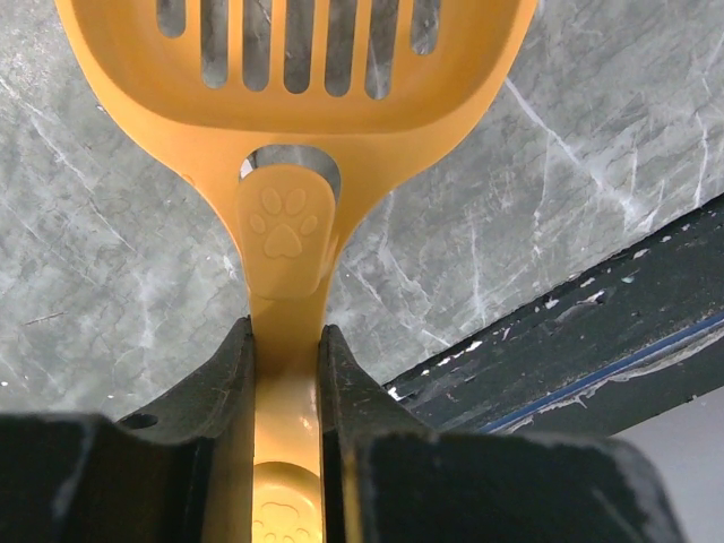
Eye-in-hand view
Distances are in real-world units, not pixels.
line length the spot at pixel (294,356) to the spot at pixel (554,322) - 14 centimetres
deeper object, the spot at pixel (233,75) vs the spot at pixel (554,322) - the spot at pixel (554,322)
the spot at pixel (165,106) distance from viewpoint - 11 centimetres
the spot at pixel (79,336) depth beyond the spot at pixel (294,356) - 6 centimetres
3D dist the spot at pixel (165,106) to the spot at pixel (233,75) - 2 centimetres
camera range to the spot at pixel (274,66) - 12 centimetres
